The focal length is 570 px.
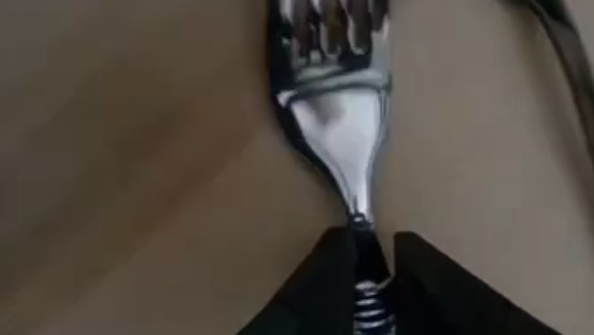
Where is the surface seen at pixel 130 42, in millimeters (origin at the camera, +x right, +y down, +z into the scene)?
(-25, -18, 85)

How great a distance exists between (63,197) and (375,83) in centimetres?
5.2

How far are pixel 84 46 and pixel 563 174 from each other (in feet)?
0.28

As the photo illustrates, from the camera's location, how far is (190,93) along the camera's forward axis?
0.09m

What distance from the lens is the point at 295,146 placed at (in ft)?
0.30

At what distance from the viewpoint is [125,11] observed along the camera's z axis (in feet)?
0.28

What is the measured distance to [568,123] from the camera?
0.10 metres

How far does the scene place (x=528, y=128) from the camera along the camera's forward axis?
3.96 inches

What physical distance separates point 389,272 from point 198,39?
5.1cm

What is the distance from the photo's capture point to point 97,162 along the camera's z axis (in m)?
0.09

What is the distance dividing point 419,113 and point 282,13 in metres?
0.03

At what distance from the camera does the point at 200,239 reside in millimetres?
93

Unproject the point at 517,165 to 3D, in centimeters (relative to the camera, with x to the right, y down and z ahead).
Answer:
(4.0, 0.0, 10.1)

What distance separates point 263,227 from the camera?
94 mm
